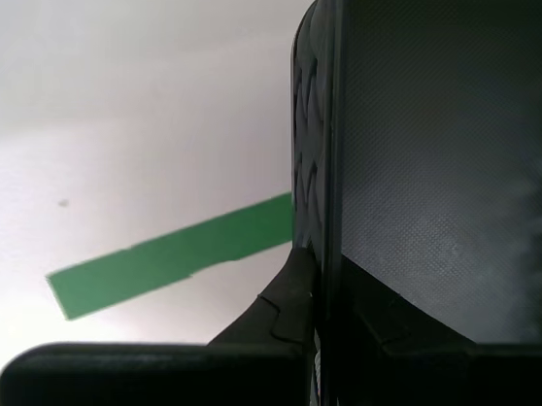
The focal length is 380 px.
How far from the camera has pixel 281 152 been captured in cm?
18.8

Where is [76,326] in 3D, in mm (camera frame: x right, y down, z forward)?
(-95, 60, 187)

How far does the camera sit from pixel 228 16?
16.6cm

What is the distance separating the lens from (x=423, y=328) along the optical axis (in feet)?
0.199

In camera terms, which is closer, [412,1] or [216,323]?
[412,1]

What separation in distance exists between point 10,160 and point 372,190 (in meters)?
0.152

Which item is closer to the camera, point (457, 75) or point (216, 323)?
point (457, 75)

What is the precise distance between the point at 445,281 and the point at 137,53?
16.2 centimetres

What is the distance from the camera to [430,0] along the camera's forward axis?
0.139m

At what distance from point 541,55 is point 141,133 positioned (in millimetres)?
171

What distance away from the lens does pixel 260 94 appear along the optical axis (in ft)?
0.588

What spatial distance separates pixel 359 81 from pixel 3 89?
0.142 m

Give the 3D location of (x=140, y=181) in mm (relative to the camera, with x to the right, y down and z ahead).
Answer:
(-60, -10, 178)

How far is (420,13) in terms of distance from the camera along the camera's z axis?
13.8 centimetres

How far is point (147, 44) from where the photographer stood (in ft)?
0.534

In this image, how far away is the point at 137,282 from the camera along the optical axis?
0.619 ft

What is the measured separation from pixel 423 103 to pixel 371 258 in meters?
0.063

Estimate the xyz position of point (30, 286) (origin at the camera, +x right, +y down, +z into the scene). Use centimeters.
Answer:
(-11.2, 3.9, 17.9)

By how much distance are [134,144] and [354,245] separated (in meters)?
0.106

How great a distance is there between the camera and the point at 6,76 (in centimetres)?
15.5
